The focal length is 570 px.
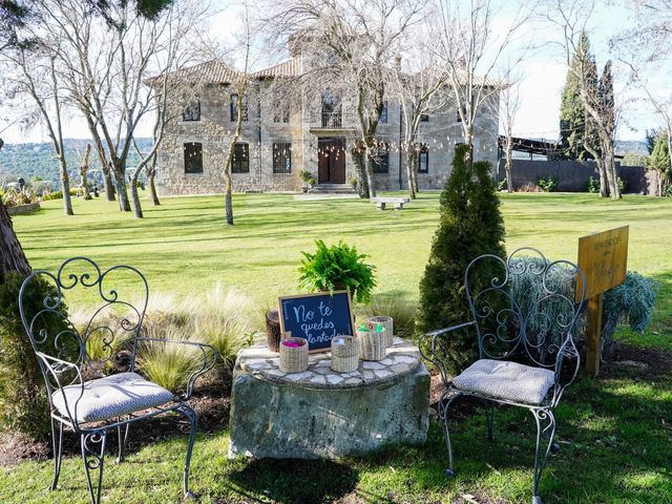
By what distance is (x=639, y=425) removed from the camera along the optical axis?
3930mm

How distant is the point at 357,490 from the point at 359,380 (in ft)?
1.97

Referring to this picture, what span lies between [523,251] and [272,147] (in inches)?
895

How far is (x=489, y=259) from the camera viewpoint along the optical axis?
14.7ft

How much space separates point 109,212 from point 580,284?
68.2 ft

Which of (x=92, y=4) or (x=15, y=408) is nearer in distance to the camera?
(x=15, y=408)

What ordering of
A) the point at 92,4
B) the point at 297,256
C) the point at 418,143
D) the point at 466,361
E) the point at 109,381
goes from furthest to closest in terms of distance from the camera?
the point at 418,143, the point at 297,256, the point at 92,4, the point at 466,361, the point at 109,381

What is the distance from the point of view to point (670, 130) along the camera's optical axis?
26.9 metres

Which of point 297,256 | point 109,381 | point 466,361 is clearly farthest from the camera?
point 297,256

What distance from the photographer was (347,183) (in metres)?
31.3

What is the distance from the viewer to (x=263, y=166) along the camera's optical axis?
3138 centimetres

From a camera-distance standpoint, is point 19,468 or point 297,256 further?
point 297,256

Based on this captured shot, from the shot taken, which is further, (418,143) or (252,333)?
(418,143)

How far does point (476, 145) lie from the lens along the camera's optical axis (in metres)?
33.0

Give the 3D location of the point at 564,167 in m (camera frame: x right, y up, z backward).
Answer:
(13.66, 5.06, -34.12)

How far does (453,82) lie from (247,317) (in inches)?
681

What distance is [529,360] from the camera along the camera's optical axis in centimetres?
505

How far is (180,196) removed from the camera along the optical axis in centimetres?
3030

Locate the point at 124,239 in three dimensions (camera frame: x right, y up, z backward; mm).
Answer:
(-5177, 295, -13961)

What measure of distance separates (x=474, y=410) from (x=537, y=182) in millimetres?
32708

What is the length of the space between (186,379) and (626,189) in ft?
114

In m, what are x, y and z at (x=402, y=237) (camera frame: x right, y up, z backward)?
(1.54, 0.33, -13.20)

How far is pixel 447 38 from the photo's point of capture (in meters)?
19.6
